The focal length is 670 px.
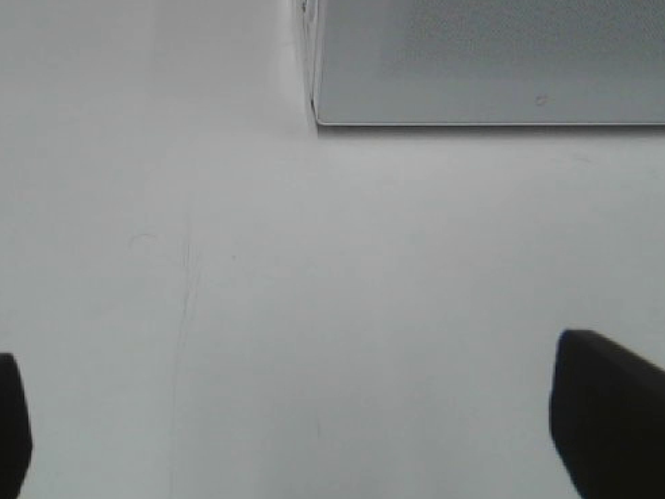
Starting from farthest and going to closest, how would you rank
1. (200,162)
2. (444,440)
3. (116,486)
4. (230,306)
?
(200,162) > (230,306) > (444,440) > (116,486)

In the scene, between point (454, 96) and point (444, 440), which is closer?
point (444, 440)

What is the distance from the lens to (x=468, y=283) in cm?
45.3

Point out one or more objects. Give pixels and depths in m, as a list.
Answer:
- microwave (512,26): 0.480 m
- faint scratch (185,298): 0.431 m

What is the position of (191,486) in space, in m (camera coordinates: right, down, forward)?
(-0.075, 0.125, 0.355)

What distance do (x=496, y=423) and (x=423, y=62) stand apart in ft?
0.854

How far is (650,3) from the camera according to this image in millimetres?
476

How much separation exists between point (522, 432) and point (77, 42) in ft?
1.644

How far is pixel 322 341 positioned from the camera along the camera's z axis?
0.417 meters

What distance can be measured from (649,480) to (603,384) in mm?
15

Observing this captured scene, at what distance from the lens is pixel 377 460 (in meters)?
0.372

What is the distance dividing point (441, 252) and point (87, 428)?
253mm

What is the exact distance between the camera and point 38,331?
0.408 meters

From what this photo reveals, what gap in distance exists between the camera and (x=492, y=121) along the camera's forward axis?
21.43 inches

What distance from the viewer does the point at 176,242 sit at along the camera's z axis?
461 mm

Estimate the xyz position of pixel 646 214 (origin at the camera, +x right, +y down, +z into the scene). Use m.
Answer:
(0.227, -0.026, 0.501)

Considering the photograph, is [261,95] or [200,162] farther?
[261,95]

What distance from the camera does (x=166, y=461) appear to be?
36.3 cm
